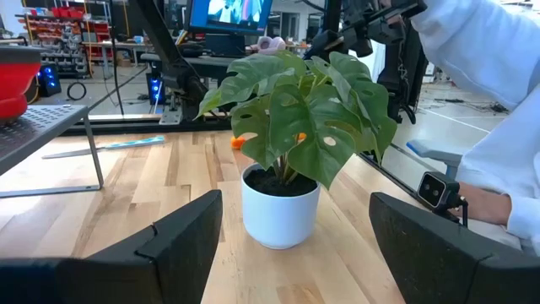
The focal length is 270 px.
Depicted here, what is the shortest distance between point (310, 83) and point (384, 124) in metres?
0.081

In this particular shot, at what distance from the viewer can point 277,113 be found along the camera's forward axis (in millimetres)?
235

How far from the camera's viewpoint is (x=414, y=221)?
0.079 meters

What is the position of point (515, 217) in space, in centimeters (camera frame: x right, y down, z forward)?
(32.3, 8.4, 36.0)

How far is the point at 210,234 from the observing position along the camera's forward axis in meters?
0.091

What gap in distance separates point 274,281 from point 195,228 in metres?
0.254

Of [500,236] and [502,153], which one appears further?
[502,153]

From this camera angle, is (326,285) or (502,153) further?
(502,153)

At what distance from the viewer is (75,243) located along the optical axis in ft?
1.087

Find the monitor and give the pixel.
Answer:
(229, 13)

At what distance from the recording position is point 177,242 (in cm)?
6.7

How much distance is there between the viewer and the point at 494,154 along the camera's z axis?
0.469 m

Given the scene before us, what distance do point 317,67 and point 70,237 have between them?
358 millimetres

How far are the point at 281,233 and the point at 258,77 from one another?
0.180 m

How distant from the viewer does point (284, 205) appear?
0.302 m

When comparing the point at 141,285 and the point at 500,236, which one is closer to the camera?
the point at 141,285

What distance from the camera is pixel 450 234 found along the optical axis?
0.228ft

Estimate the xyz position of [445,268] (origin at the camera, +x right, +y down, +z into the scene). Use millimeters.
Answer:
(43, 28, 67)
